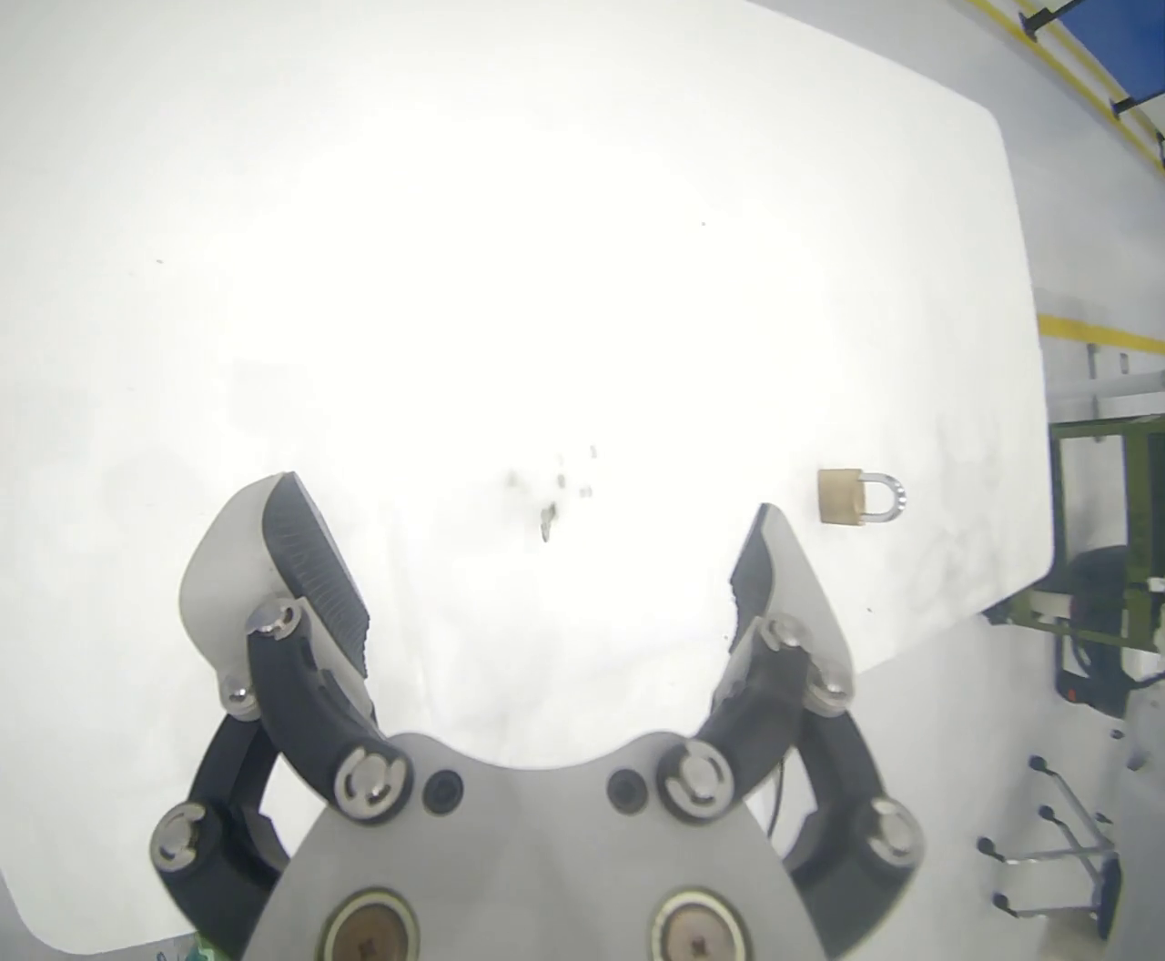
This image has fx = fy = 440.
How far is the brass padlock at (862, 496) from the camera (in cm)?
34.0
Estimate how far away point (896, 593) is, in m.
0.394
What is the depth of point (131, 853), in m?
0.194
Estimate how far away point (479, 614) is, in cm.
25.6
